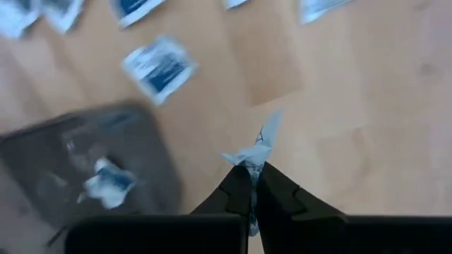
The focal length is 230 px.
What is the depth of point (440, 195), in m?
0.218
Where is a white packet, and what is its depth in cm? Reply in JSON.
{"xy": [159, 65], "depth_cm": 19.7}
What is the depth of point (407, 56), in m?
0.182
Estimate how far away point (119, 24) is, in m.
0.189
